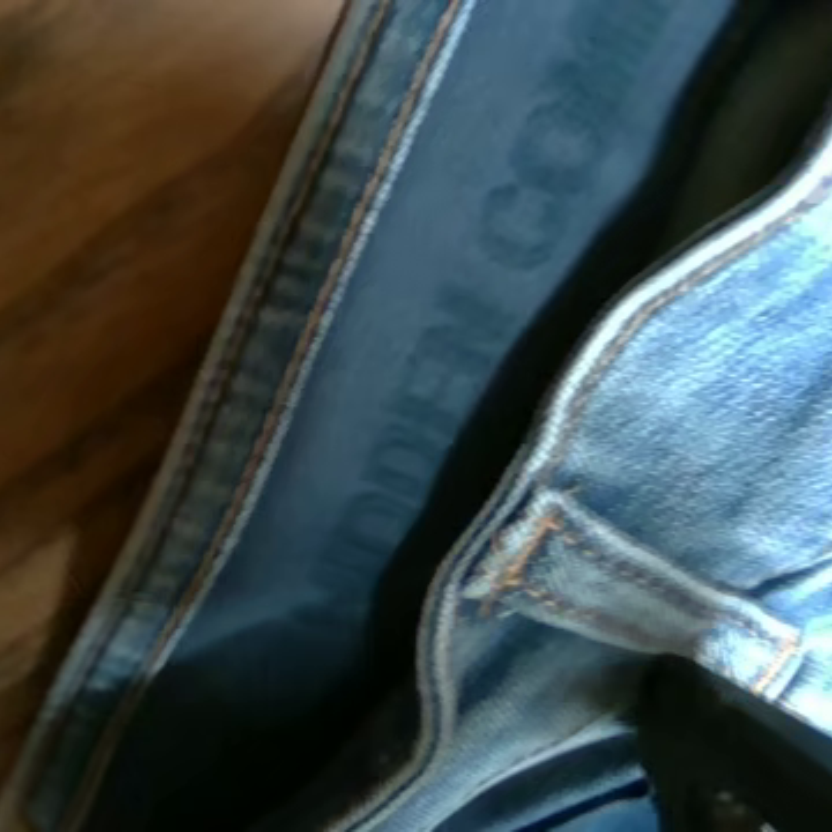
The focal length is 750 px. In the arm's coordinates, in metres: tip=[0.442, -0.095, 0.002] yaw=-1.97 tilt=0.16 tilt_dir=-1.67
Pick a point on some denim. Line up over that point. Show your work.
Denim: pixel (763, 509)
Going straight down, the gripper lands at: (299, 683)
Gap right in the image ≈ 0.052 m
Gap up in the image ≈ 0.025 m
Image right, in the arm's axes = (cos(yaw), sin(yaw)) = (cos(-1.97), sin(-1.97)) = (-0.389, -0.921)
Image up, in the arm's axes = (-sin(yaw), cos(yaw)) = (0.921, -0.389)
Move = gap right × image right + gap up × image up = 0.052 × (-0.389, -0.921) + 0.025 × (0.921, -0.389) = (0.003, -0.058) m
Target = tip + move = (0.442, -0.095) + (0.003, -0.058) = (0.445, -0.153) m
Length of the move = √(0.003² + (-0.058)²) = 0.058 m
Already lined up (within 0.02 m)? 0.058 ≥ 0.02, so no
